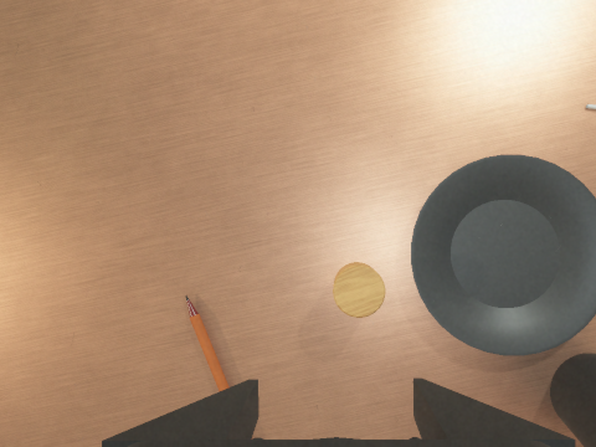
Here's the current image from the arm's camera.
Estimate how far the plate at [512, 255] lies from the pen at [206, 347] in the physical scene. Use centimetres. 24.9
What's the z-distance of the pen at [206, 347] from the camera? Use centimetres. 36.0
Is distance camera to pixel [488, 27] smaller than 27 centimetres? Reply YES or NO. NO.
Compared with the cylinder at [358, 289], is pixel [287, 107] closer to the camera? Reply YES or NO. NO.
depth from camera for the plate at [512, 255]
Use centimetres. 34.4
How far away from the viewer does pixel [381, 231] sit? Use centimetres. 35.9
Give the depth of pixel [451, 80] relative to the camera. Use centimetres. 35.8
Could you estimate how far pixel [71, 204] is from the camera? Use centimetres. 38.4
